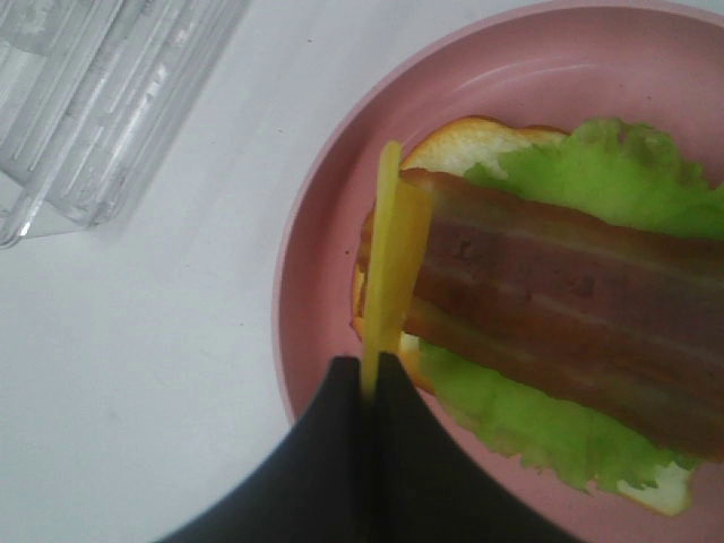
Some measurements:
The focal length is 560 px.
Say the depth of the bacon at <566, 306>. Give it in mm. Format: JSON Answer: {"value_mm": 184}
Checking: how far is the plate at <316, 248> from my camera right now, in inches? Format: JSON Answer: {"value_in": 8.5}
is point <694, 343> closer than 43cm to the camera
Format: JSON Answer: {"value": true}
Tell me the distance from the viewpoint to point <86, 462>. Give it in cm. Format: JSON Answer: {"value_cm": 25.8}
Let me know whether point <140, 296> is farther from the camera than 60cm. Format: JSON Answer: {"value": false}
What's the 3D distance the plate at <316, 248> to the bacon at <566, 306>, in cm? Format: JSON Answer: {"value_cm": 9.2}
